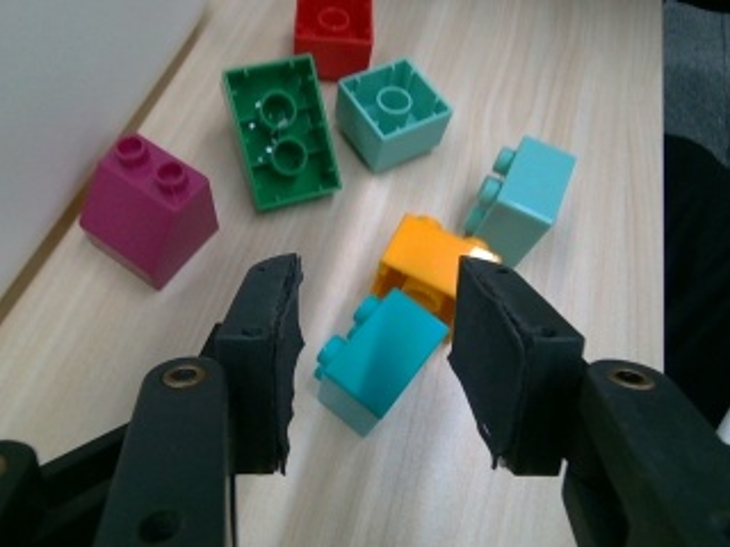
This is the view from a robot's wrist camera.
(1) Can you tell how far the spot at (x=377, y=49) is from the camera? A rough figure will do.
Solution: about 0.23 m
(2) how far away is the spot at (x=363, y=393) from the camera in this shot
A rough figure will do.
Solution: about 0.13 m
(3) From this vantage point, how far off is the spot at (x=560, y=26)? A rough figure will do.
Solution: about 0.25 m
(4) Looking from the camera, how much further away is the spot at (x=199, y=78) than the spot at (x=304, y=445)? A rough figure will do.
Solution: about 0.06 m
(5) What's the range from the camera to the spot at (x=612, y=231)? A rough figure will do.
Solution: about 0.20 m
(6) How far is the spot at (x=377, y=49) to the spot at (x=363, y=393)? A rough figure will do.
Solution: about 0.17 m
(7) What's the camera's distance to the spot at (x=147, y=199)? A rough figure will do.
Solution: about 0.15 m
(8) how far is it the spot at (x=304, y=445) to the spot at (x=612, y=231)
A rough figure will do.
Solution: about 0.14 m
